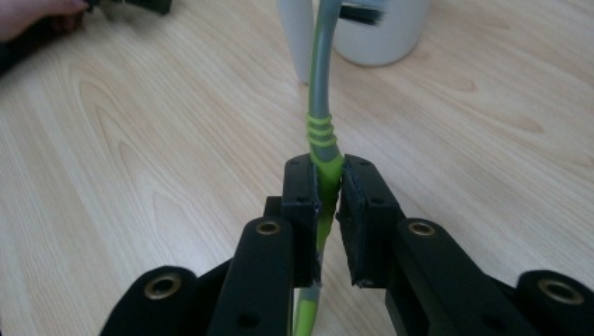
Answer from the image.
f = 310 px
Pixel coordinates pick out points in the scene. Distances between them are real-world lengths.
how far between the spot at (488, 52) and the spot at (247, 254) 25.0 cm
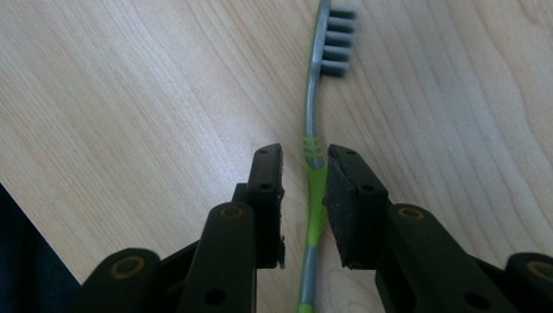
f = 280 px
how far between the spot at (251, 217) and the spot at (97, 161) 11.1 cm
